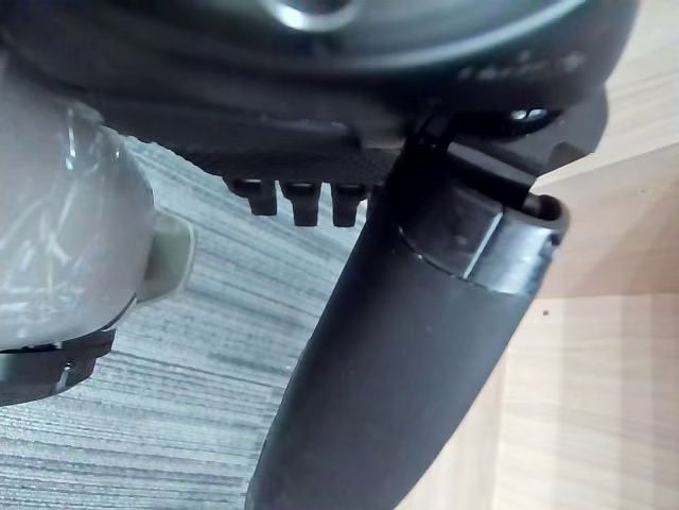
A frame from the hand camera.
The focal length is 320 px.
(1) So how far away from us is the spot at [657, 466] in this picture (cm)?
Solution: 43.3cm
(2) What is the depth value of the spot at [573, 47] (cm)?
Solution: 3.8cm
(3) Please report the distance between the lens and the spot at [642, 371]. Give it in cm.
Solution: 48.8cm
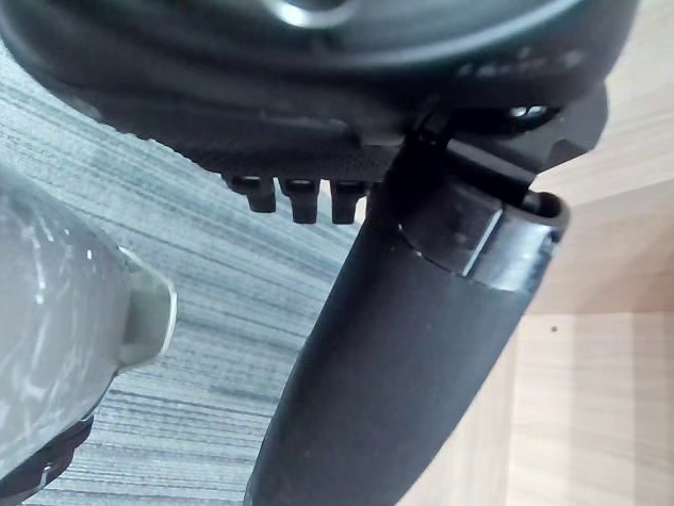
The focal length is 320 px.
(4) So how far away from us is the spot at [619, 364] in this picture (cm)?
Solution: 49.6cm
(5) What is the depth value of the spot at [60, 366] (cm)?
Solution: 11.2cm
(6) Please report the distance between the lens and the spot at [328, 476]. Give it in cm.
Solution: 5.9cm
